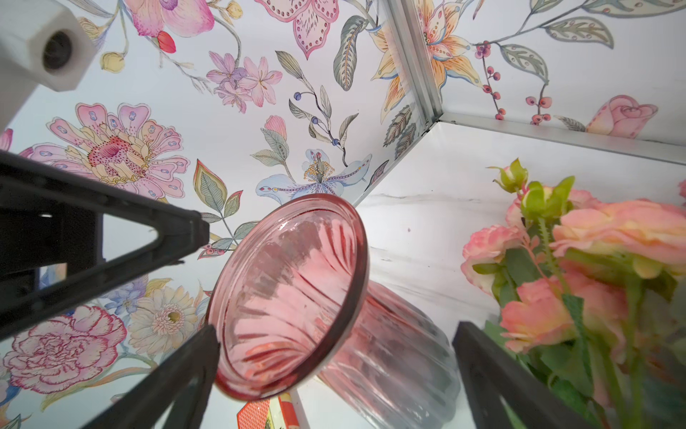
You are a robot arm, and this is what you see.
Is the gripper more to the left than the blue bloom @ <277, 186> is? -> no
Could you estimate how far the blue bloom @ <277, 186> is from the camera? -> 43.7 cm
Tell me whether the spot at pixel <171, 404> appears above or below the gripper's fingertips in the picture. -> below
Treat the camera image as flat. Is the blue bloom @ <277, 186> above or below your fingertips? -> above
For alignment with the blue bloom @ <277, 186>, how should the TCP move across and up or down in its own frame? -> left: 10.8 cm / down: 7.8 cm
